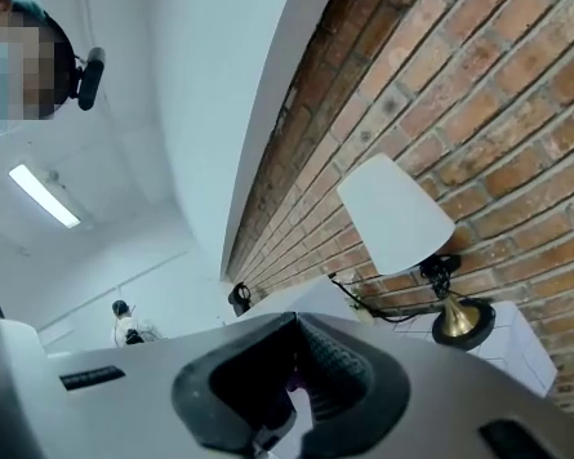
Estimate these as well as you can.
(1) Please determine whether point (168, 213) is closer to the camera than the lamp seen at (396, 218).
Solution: No.
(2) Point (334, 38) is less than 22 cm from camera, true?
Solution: No.
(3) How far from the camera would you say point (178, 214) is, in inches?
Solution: Point (178, 214) sits about 124.5 in away.
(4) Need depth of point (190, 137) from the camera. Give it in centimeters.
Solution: Point (190, 137) sits about 96.3 cm away.
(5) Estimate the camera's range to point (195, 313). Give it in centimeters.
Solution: About 269.3 cm from the camera.
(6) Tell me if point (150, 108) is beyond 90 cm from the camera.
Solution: Yes.
